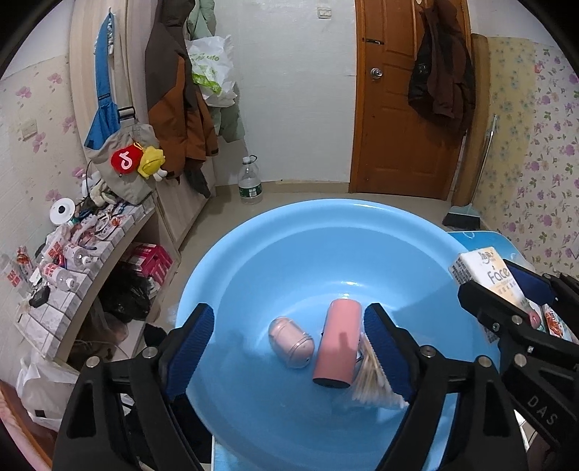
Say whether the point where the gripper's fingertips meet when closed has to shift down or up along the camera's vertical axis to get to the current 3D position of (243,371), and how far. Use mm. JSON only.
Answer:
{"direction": "down", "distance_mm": 69}

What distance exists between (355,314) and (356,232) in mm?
90

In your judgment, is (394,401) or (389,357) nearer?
(389,357)

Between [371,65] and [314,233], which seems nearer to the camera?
[314,233]

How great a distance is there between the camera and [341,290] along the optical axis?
25.2 centimetres

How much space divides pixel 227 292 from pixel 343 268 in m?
0.136

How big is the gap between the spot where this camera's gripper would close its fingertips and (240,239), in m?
0.094

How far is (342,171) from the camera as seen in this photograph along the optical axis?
1511 millimetres

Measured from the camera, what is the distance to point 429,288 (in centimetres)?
19.9

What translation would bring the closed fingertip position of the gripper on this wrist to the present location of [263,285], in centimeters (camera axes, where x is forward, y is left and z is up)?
(9.0, 2.5, -0.6)

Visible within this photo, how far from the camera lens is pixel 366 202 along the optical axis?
23.7 cm

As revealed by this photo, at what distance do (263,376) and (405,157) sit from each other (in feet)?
5.452

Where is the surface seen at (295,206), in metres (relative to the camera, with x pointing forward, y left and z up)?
(0.235, -0.007, 0.042)

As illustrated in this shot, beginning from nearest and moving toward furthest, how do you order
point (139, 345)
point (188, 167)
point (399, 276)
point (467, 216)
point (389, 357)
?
1. point (389, 357)
2. point (399, 276)
3. point (139, 345)
4. point (188, 167)
5. point (467, 216)

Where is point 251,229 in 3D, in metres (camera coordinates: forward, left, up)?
(0.211, 0.035, 0.015)

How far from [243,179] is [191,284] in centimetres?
140.2

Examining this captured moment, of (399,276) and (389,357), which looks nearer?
(389,357)

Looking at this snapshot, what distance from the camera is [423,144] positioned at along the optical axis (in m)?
1.276

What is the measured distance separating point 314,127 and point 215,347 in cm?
146.2

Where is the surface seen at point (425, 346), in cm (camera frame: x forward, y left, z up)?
(6.9, -5.3, -3.9)

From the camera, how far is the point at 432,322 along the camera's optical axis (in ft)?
0.608

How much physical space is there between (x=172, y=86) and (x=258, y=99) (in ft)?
2.454

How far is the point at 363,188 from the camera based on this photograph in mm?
1571

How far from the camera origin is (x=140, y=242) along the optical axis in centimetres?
91.7

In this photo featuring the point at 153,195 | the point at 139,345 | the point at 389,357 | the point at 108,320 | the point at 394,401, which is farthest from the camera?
the point at 153,195

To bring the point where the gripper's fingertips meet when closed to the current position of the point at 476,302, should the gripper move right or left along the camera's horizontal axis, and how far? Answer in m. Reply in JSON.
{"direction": "right", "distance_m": 0.111}

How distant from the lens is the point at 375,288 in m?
0.245
